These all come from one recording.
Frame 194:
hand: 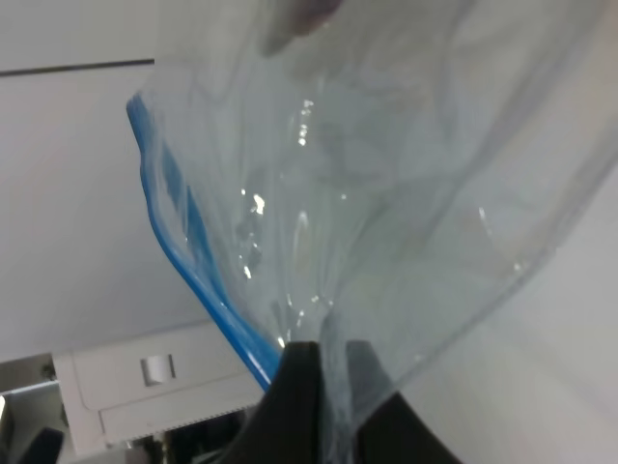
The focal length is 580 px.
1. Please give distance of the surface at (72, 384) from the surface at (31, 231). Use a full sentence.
The distance separating the surface at (72, 384) and the surface at (31, 231) is roughly 70.3cm.
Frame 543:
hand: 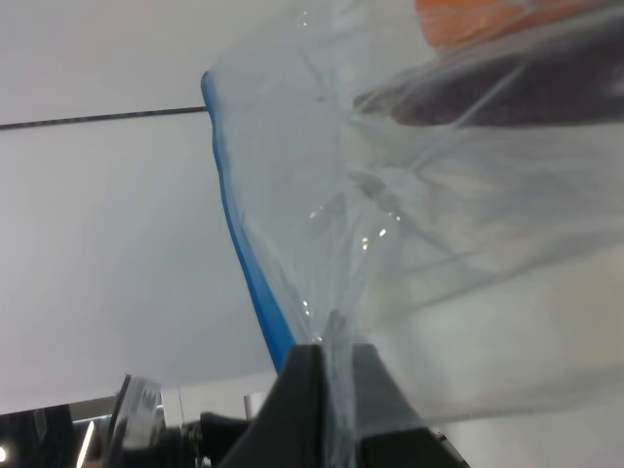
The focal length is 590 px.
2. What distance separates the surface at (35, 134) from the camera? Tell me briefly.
The surface at (35, 134) sits 61.9cm from the camera.
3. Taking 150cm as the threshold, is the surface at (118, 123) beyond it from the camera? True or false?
false
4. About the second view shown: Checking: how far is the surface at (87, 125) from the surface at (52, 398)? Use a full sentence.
The direct distance between the surface at (87, 125) and the surface at (52, 398) works out to 32.6cm.
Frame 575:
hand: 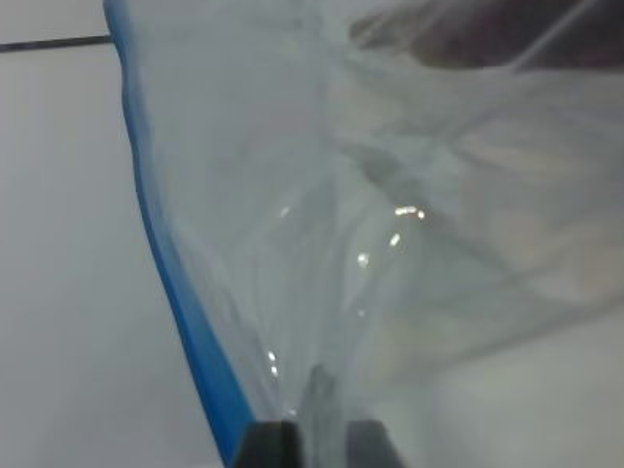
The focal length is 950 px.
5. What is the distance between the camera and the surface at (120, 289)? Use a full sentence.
Seen from the camera, the surface at (120, 289) lies at a depth of 67.9cm.
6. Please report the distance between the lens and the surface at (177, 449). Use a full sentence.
The picture puts the surface at (177, 449) at a depth of 73.1cm.
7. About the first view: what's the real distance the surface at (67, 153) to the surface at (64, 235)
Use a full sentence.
The real-world distance between the surface at (67, 153) and the surface at (64, 235) is approximately 10.1cm.
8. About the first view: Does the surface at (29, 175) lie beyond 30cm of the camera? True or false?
true
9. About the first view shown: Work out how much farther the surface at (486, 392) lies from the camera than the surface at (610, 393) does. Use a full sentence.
Compared with the surface at (610, 393), the surface at (486, 392) is farther from the lens by 8.4cm.
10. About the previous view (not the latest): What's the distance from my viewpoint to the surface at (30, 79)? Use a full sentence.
The distance between the lens and the surface at (30, 79) is 60.2cm.
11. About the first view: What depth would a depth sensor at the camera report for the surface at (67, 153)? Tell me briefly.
The surface at (67, 153) appears at a camera distance of 63.0cm.
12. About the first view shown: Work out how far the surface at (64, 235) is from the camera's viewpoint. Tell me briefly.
The depth of the surface at (64, 235) is 67.5cm.
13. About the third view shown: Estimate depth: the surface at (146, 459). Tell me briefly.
The camera is separated from the surface at (146, 459) by 72.8cm.
